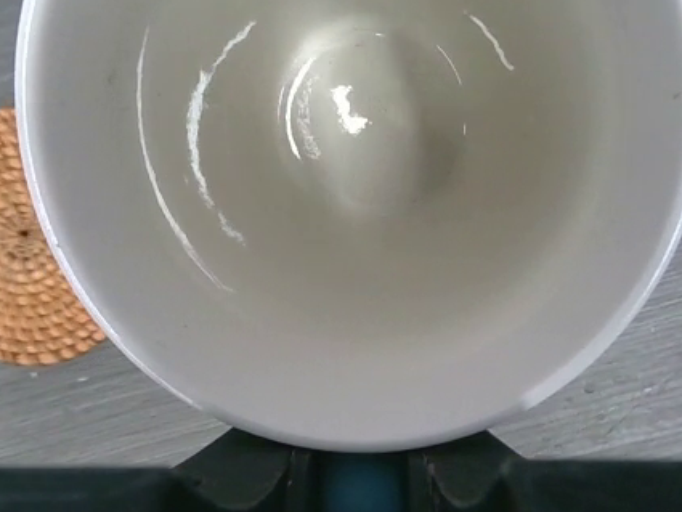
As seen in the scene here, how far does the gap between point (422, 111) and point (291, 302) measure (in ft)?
0.207

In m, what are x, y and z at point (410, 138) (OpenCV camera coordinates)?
(0.016, -0.027, 0.146)

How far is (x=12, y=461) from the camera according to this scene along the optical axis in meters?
0.277

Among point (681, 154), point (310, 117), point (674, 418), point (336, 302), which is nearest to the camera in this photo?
point (681, 154)

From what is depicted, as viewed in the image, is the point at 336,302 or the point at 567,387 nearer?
the point at 336,302

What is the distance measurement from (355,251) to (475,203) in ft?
0.082

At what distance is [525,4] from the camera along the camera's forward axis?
0.103 m

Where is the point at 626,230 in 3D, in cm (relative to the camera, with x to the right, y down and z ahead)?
(4.1, -0.4, 8.9)

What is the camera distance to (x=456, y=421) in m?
0.086

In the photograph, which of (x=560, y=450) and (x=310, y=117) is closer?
(x=310, y=117)

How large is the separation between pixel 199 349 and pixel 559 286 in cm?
5.4

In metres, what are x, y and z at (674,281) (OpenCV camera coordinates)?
(0.138, 0.010, 0.253)

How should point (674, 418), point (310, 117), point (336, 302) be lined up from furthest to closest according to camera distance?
point (674, 418), point (310, 117), point (336, 302)

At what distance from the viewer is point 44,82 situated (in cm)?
8.9

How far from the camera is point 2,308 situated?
0.270m

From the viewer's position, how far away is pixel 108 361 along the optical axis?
0.272 m

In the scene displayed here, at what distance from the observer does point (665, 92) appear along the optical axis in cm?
8.7

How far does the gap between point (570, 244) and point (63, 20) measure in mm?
79

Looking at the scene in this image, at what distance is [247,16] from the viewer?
121 millimetres

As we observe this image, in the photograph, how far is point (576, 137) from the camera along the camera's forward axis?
9.9 cm

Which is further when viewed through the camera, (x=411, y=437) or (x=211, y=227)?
(x=211, y=227)

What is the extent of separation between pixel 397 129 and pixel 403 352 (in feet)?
0.222

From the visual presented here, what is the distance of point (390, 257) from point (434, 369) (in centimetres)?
3.3
